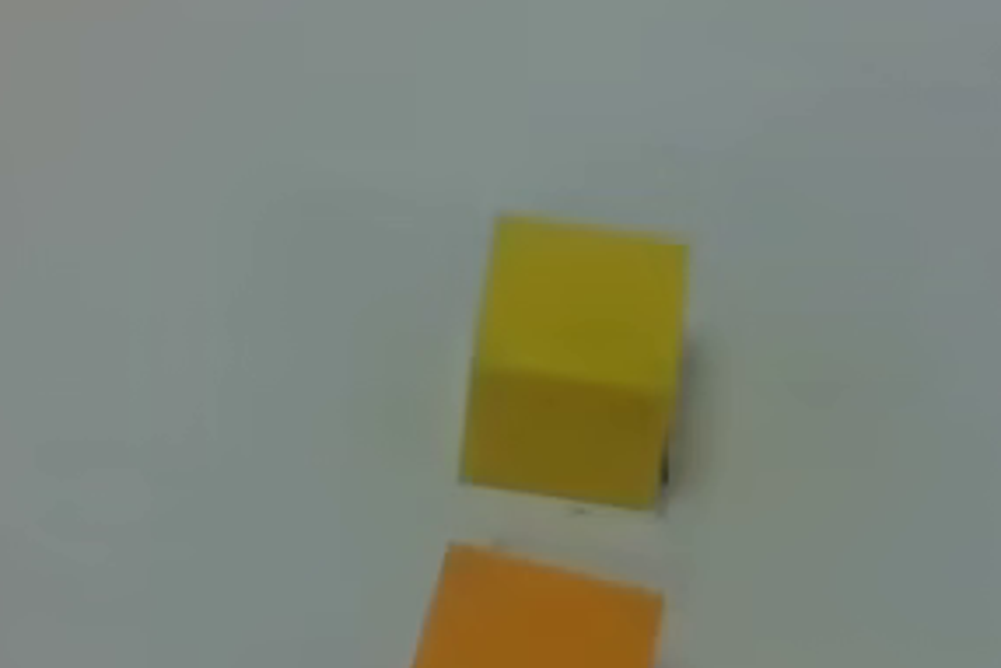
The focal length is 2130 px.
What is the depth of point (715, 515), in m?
0.438
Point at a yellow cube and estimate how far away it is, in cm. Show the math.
Location: (575, 351)
Endpoints: (557, 494), (598, 228)
Span in the image = √((598 - 557)² + (494 - 228)²) = 269 px
Real span ≈ 5.5 cm
Distance from the camera = focal length · real span / span in the image = 2130 · 5.5 / 269 = 43.6 cm
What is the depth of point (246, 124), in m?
0.494
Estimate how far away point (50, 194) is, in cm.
47.4
